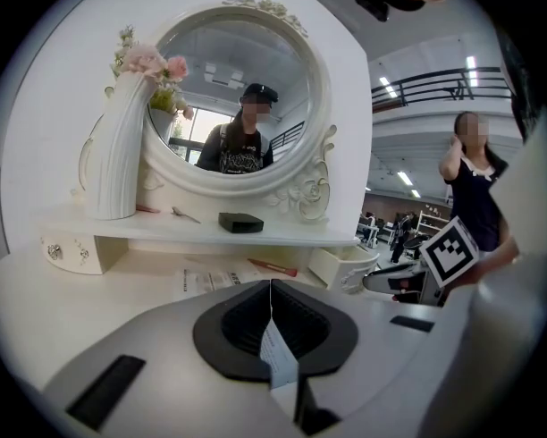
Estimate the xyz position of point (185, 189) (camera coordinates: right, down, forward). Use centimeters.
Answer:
(-17.6, -5.8, 23.9)

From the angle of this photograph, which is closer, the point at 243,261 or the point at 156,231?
the point at 156,231

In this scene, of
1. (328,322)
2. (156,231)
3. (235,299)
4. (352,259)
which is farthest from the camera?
(352,259)

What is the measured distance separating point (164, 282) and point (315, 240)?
0.28 metres

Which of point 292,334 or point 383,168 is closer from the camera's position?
point 292,334

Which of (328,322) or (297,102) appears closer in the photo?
(328,322)

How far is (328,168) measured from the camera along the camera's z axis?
40.4 centimetres

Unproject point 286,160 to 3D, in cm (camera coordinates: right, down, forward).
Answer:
(3.1, -14.1, 30.9)

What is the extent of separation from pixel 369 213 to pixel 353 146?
596.9 cm

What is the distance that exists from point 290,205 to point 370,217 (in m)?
6.05

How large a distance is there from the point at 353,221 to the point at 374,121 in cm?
273.1

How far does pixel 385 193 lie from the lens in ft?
14.48

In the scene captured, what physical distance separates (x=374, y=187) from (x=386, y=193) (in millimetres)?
586

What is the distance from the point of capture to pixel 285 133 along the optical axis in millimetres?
337

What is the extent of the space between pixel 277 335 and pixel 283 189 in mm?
299

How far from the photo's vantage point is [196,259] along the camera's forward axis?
25.0cm

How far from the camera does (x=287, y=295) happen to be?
0.270ft

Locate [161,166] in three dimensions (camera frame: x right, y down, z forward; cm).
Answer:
(-21.0, -9.8, 19.9)

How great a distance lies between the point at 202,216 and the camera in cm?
26.4

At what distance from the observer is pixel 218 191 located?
260mm

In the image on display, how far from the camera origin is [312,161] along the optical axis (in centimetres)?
34.4

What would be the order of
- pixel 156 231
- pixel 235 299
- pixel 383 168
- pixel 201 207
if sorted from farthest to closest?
pixel 383 168 > pixel 201 207 > pixel 156 231 > pixel 235 299

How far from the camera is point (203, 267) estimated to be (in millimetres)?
232
